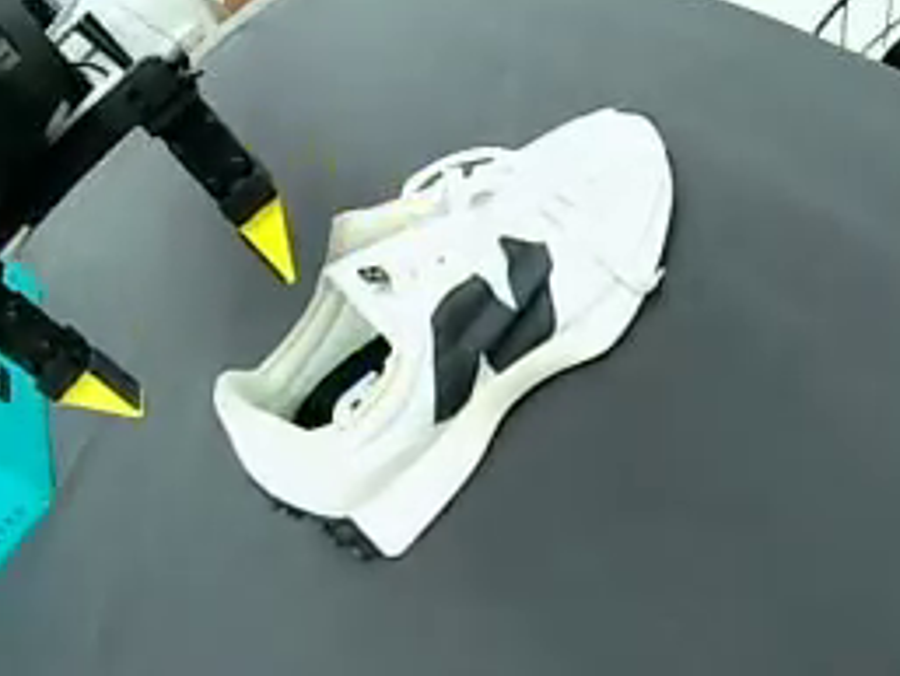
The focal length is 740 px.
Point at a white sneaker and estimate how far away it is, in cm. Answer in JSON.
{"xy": [509, 264], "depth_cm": 34.5}
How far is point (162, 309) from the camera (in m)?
0.580
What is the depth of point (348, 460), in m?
0.337
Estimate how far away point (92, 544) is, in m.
0.481
